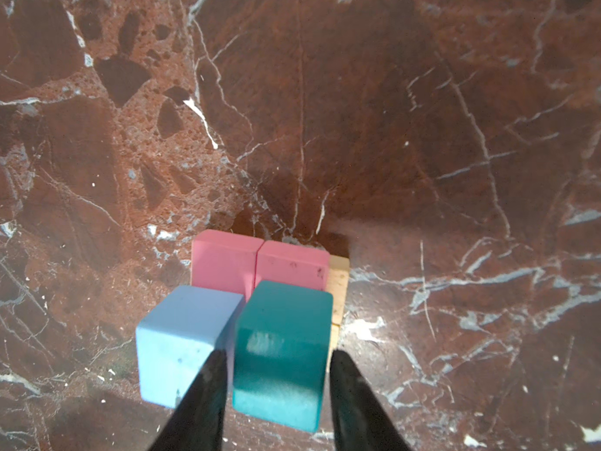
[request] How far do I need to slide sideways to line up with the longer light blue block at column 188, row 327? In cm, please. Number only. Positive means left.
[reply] 2.8
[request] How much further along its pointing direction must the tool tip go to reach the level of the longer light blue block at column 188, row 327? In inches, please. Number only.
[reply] 0.4
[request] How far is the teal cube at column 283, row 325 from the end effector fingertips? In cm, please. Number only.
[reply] 1.3
